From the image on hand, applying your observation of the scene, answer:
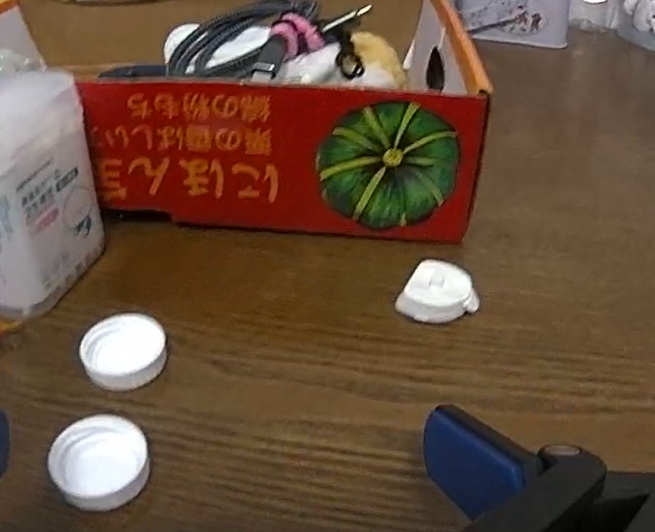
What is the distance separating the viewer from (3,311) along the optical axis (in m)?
0.232

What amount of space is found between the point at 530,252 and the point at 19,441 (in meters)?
0.225

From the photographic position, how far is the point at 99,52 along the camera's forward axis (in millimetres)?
466

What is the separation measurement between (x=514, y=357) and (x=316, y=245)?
0.332ft

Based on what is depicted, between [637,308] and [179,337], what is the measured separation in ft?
0.626

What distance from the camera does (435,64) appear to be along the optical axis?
366 mm

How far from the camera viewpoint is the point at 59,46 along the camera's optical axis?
46.2 cm

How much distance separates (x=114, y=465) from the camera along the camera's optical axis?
0.174 m

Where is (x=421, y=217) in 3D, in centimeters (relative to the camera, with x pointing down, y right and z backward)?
(-2.1, 4.1, -27.4)

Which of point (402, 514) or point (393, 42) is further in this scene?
point (393, 42)

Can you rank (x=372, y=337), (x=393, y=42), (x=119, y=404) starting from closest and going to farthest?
(x=119, y=404) < (x=372, y=337) < (x=393, y=42)

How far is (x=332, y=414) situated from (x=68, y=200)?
13.2 cm

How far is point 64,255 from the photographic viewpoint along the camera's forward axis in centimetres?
24.2

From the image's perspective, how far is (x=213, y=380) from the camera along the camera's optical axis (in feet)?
0.707

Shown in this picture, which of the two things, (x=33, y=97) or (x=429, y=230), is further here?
(x=429, y=230)

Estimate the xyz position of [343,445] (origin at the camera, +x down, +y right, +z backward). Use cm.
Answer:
(5.6, 0.6, -19.6)

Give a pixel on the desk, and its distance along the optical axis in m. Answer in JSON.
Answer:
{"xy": [602, 242], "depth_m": 0.292}

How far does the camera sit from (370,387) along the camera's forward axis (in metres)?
0.216
